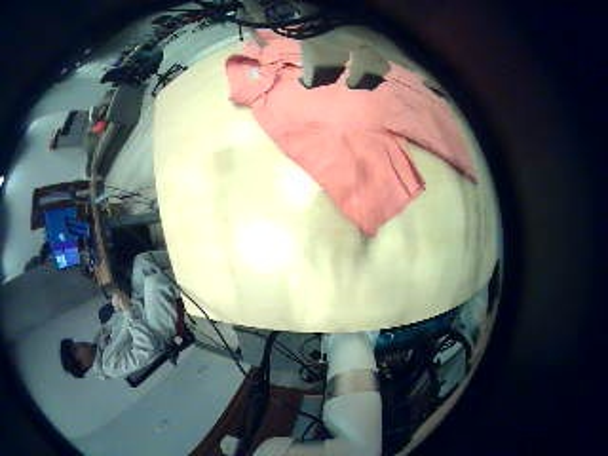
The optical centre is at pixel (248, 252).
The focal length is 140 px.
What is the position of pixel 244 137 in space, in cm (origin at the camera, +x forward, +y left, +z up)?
(20.5, 0.8, 20.1)

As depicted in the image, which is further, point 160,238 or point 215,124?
point 160,238

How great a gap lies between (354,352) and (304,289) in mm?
151

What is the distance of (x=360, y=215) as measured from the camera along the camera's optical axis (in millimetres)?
164

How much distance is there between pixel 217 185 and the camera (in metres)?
0.250

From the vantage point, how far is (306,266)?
22.0 centimetres

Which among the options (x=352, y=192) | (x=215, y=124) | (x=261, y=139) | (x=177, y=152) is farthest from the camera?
(x=177, y=152)

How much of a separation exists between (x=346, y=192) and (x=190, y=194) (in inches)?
11.43

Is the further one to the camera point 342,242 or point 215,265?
point 215,265

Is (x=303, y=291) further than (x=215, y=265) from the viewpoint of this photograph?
No

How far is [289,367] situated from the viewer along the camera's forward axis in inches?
19.14

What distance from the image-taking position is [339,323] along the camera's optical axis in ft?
0.709

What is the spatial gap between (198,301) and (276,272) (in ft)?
0.766

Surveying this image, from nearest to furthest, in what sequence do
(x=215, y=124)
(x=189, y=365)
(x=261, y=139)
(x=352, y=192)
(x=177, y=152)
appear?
1. (x=352, y=192)
2. (x=261, y=139)
3. (x=215, y=124)
4. (x=177, y=152)
5. (x=189, y=365)

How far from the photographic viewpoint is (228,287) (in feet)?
0.980

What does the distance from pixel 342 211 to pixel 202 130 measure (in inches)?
12.29

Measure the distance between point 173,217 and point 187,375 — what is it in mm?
1834

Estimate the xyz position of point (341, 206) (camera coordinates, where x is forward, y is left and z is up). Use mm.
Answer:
(175, -132, 67)

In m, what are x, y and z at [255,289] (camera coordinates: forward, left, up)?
(0.271, -0.014, -0.072)

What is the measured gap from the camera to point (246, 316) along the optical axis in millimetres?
300

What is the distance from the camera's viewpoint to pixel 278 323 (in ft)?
0.883

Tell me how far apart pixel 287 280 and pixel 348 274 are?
3.98 inches

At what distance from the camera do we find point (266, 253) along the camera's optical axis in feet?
0.798
